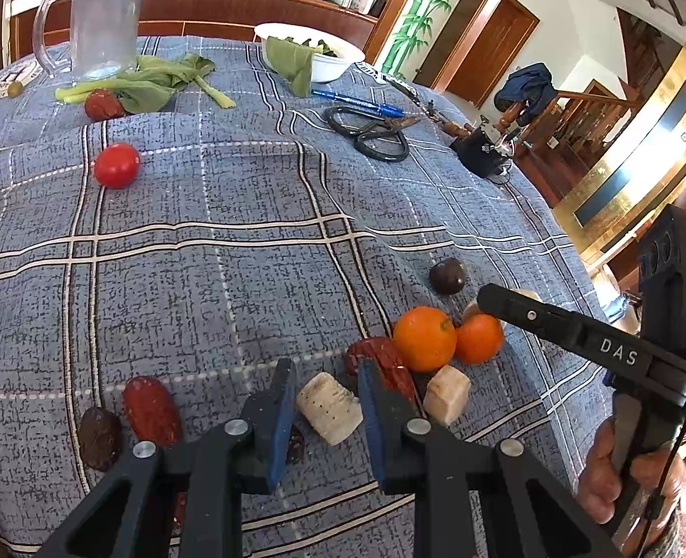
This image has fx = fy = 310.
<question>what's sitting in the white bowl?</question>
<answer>some leafy greens</answer>
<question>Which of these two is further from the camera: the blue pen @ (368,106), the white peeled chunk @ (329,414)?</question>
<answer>the blue pen</answer>
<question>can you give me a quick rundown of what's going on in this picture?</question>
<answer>a black gripper is reaching over a table covered with a blue plaid cloth, with small fruits, wrinkled reddish pieces and pale chunks scattered around. farther back there are leafy greens, a clear pitcher and some scissors. a hand is holding another black tool on the right, and there's a wooden door and railing in the background.</answer>
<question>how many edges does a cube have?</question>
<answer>12 edges</answer>
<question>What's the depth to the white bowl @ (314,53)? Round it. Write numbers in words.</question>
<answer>twenty-eight centimetres</answer>
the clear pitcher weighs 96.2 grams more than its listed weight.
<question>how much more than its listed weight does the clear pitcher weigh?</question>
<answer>96.2 grams</answer>
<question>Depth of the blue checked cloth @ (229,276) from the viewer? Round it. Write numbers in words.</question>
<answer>fifteen centimetres</answer>
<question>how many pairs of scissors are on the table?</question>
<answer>there's one pair of scissors.</answer>
